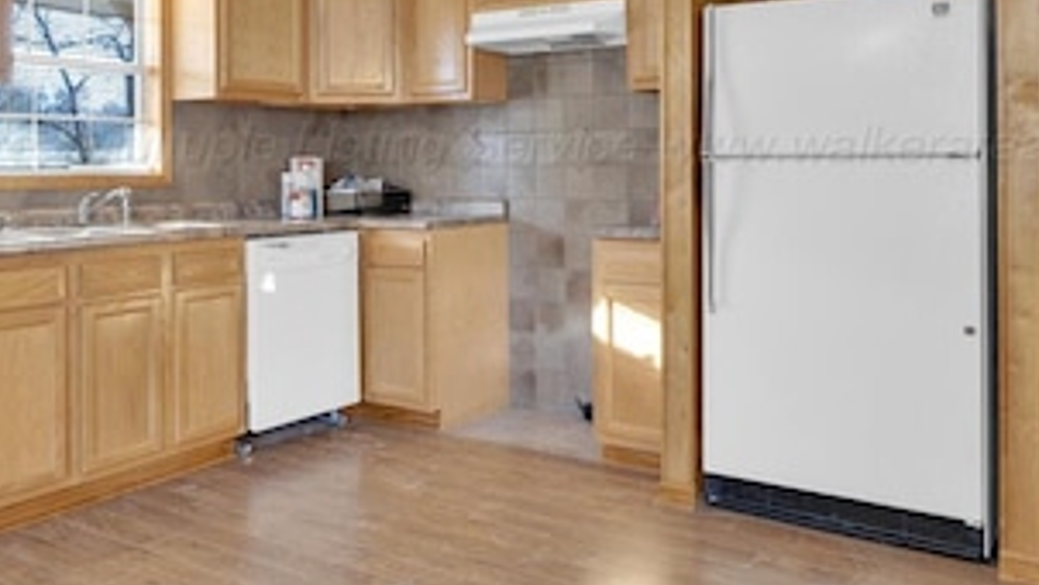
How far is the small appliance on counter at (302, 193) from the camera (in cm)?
491.4
